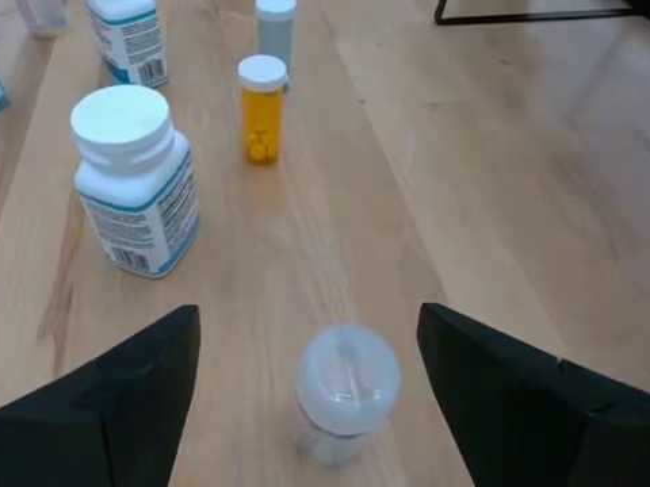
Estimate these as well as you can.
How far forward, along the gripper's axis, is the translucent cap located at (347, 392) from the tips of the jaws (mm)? 17 mm
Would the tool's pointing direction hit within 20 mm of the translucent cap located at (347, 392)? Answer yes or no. no
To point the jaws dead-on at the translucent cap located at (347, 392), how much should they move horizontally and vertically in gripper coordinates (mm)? 15 mm to the right; 36 mm down
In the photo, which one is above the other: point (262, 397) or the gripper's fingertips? the gripper's fingertips
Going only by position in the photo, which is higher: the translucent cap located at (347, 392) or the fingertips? the fingertips
